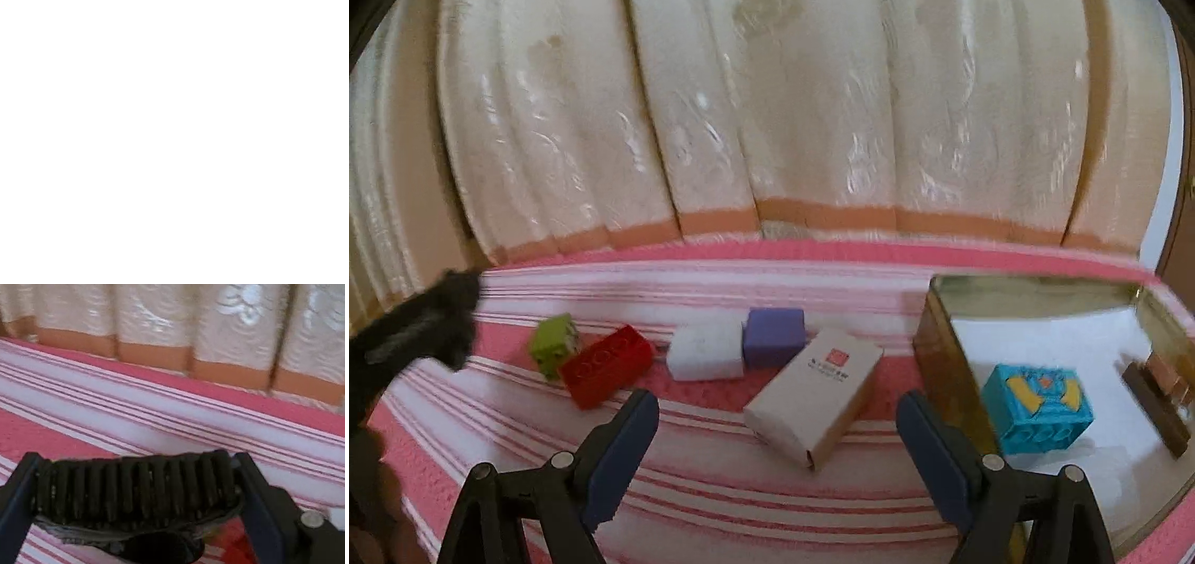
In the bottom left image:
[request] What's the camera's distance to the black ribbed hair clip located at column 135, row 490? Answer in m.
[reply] 0.101 m
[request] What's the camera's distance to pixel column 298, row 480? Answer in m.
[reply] 0.266 m
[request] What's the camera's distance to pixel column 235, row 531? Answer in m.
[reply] 0.217 m
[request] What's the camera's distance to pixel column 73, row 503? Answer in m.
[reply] 0.096 m
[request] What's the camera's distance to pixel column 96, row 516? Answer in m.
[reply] 0.095 m
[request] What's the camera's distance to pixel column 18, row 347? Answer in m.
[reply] 0.393 m
